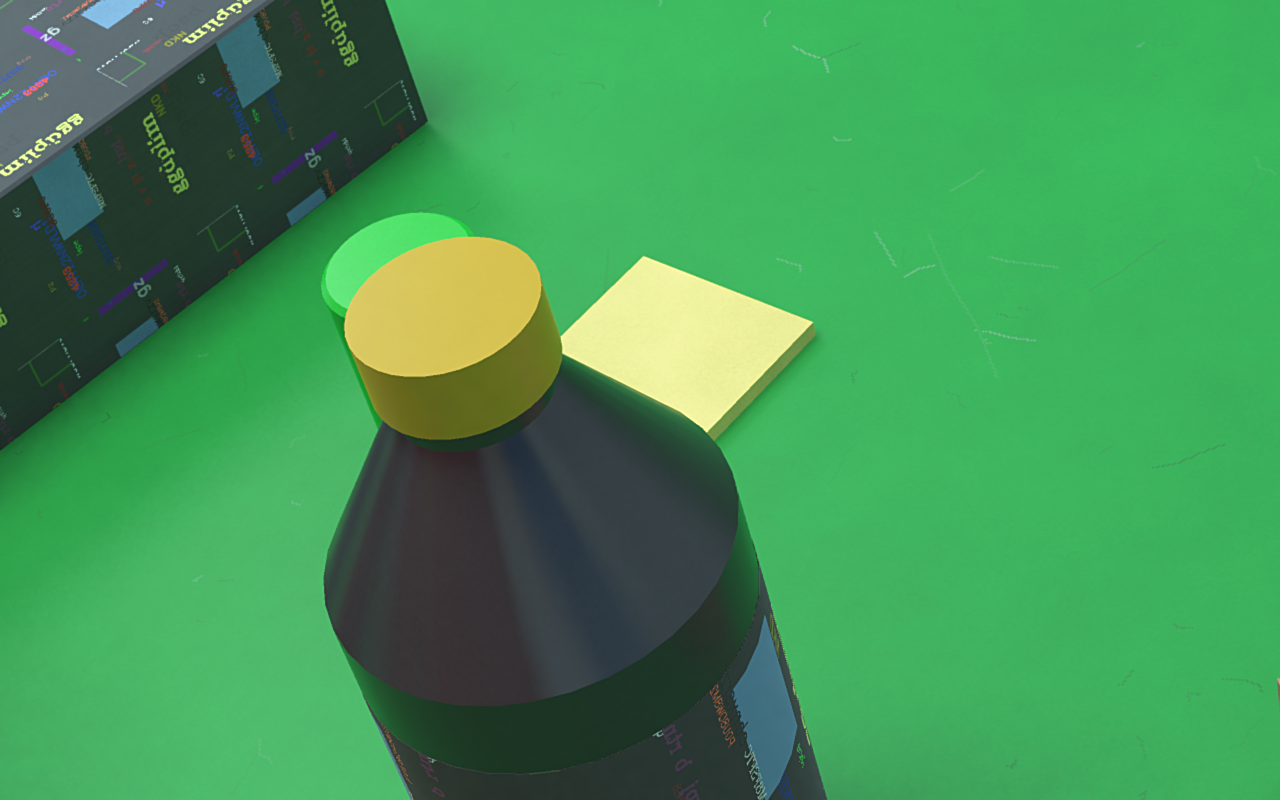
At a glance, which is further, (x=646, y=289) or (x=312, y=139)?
(x=312, y=139)

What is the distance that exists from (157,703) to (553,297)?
141mm

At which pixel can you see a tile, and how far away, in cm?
[687,342], 62.6 cm

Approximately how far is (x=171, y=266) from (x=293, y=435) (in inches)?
2.53

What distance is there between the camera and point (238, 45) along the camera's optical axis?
661 millimetres

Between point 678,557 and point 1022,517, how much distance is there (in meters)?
0.175

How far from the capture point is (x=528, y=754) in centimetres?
41.4

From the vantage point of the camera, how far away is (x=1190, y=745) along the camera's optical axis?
1.697ft

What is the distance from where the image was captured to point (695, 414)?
608 mm

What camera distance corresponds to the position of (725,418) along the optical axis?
607mm

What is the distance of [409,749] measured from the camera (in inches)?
16.85

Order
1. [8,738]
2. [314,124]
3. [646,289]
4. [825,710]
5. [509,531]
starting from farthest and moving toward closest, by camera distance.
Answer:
1. [314,124]
2. [646,289]
3. [8,738]
4. [825,710]
5. [509,531]

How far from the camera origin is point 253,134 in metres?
0.676

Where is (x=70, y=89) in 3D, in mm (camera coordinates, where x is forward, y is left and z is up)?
(654, 138, 75)

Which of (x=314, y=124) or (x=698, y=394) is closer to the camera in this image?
(x=698, y=394)

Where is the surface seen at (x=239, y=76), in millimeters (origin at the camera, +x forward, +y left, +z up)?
(665, 99, 80)

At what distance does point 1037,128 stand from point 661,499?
10.89 inches

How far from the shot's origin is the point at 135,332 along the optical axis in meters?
0.674
